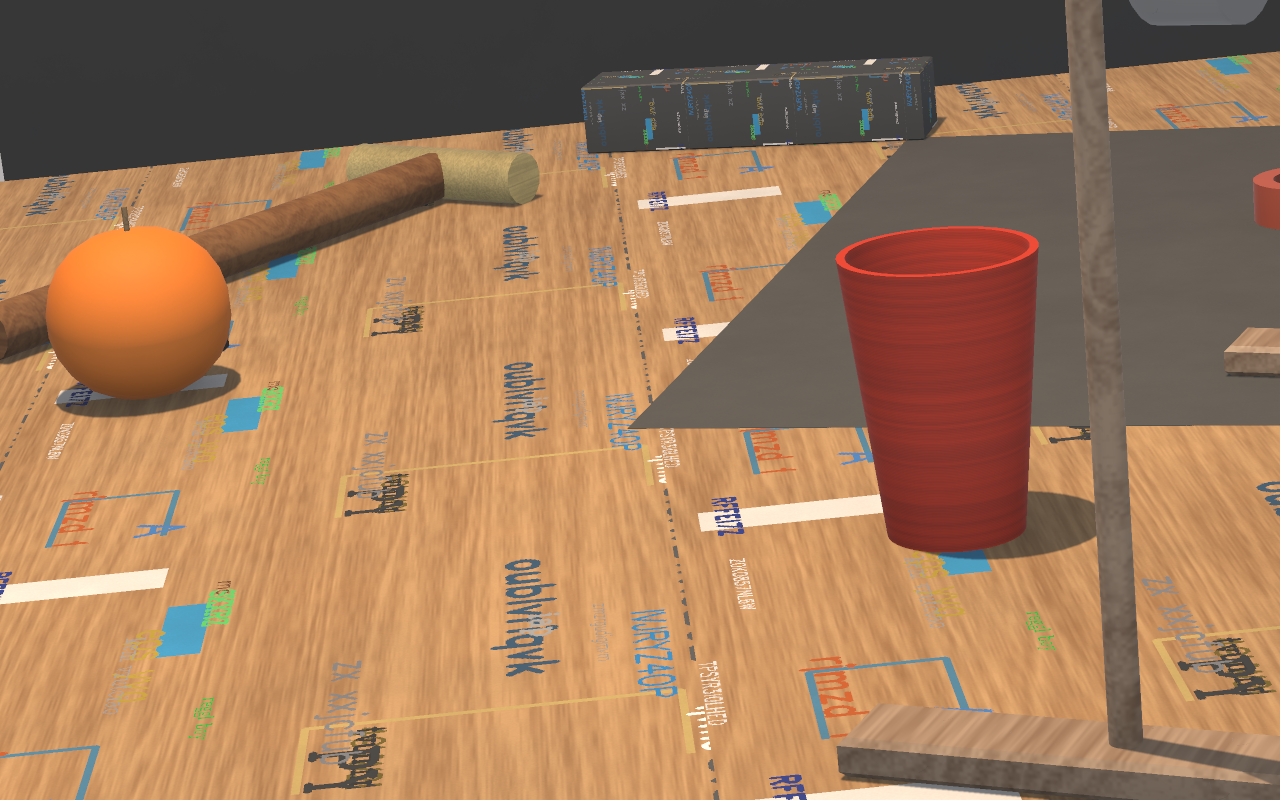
<question>Range to the box seen at column 760, row 105? (Unit: centimetres) Answer in a sentence.</question>
<answer>The box seen at column 760, row 105 sits about 176 cm away.</answer>
<question>what is distance of the point at column 501, row 65 to the camera
(Unit: centimetres) Tell me briefly.</question>
<answer>Approximately 201 cm.</answer>
<question>How far off is the point at column 1038, row 584 from the cup seen at column 946, row 379? (Unit: centimetres) Tell me briefly.</question>
<answer>approx 7 cm</answer>
<question>Give me the range from the camera to the cup seen at column 946, row 379. (Unit: centimetres) Tell me briefly.</question>
<answer>Approximately 107 cm.</answer>
<question>What depth would a depth sensor at the camera report for the point at column 1067, row 365? (Unit: centimetres) Answer in a sentence.</question>
<answer>It's 130 cm away.</answer>
<question>How far into the scene is the point at column 1038, row 584, counting from the camera? (Unit: centimetres) Tell me briefly.</question>
<answer>106 cm.</answer>
